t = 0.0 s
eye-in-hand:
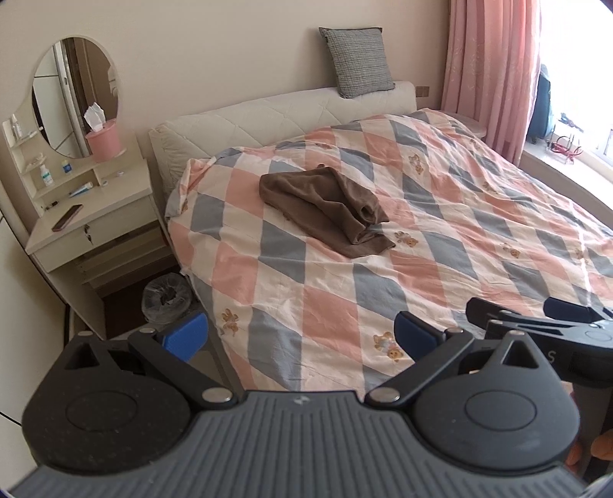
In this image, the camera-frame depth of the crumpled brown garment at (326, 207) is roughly 76.9 cm.
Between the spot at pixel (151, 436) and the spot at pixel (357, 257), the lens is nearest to the spot at pixel (151, 436).
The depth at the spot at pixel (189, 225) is 84.2 cm.
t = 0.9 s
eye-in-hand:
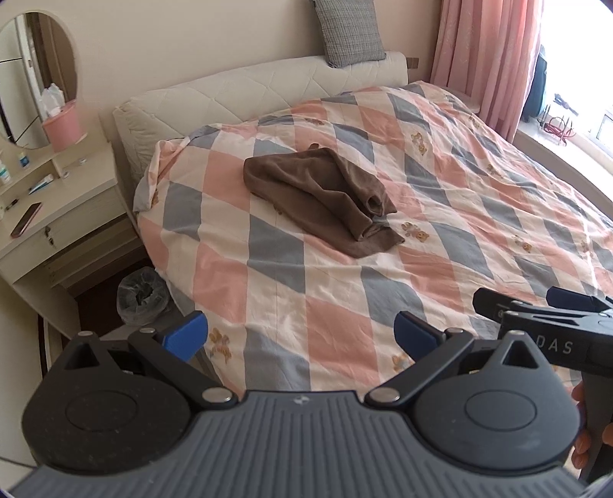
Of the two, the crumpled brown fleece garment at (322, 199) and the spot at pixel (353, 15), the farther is the spot at pixel (353, 15).
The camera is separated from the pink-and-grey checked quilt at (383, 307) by 53.9 cm.
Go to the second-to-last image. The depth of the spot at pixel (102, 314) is 126.8 cm.
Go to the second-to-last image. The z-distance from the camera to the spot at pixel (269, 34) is 109.1 cm.
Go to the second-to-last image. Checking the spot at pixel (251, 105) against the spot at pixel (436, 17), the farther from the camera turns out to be the spot at pixel (436, 17).
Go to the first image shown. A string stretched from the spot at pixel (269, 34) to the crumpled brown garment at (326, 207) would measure 98.7 cm.
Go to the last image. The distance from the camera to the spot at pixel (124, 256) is 127.3 cm.
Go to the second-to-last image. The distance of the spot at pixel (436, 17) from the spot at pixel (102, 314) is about 295.2 cm.
